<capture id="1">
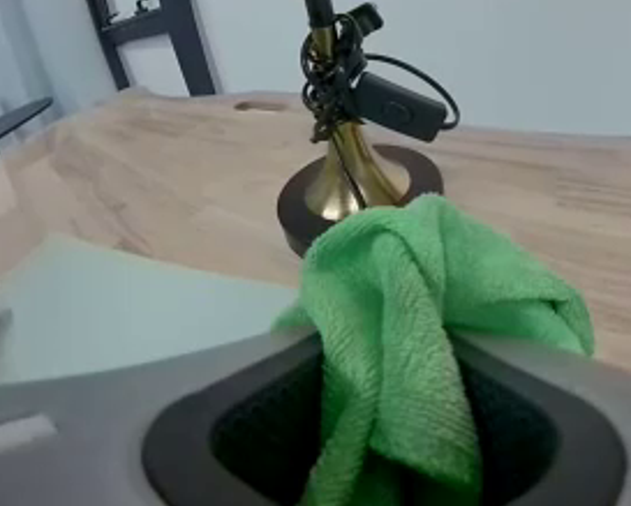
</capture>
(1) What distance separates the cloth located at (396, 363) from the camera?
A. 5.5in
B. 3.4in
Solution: B.
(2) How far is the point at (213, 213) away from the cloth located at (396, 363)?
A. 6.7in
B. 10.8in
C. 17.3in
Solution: B.
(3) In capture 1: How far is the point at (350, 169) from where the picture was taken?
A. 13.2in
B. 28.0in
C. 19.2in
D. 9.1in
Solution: D.
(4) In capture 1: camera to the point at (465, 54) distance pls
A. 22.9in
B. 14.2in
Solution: A.
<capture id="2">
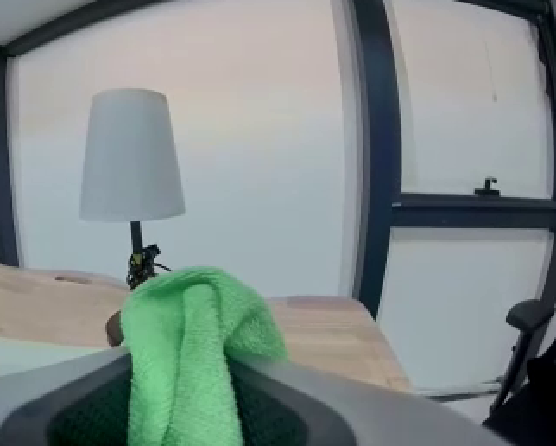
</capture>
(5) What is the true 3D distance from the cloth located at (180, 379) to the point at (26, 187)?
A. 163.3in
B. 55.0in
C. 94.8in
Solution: B.
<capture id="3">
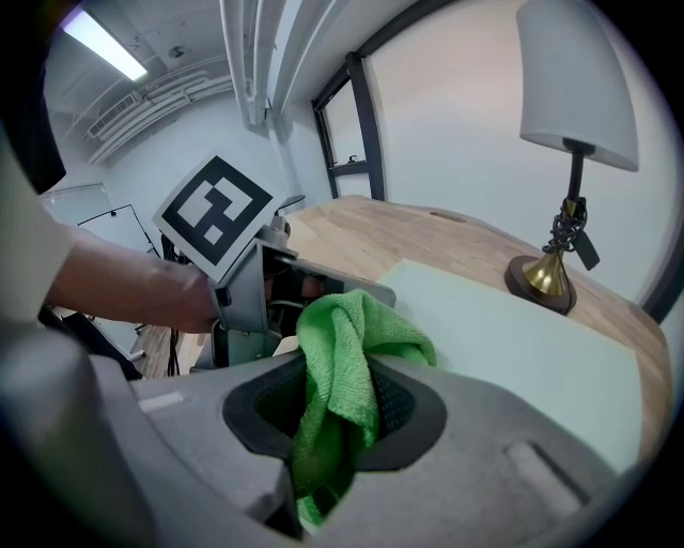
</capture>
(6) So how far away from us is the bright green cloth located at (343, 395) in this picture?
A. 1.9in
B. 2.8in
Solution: B.
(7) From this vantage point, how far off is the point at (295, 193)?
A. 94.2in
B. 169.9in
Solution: A.
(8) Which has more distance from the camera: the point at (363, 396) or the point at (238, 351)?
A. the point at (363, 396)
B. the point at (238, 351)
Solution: B.
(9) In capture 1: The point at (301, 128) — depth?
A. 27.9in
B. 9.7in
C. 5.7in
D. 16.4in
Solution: D.
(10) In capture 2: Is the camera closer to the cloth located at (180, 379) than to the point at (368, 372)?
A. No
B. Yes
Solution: B.
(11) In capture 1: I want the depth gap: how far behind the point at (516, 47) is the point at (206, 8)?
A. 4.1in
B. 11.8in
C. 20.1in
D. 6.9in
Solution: C.
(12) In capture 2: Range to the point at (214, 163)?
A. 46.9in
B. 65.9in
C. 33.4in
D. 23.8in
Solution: C.
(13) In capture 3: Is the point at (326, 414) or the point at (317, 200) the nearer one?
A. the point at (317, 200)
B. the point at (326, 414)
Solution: B.
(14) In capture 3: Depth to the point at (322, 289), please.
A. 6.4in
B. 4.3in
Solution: B.
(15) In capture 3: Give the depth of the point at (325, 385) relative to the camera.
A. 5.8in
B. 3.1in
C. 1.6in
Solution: B.
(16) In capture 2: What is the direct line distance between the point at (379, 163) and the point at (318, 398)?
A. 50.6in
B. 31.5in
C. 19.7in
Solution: B.
